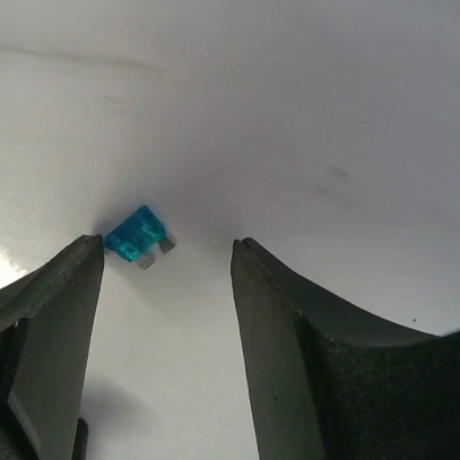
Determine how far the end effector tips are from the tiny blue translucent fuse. 0.8 cm.
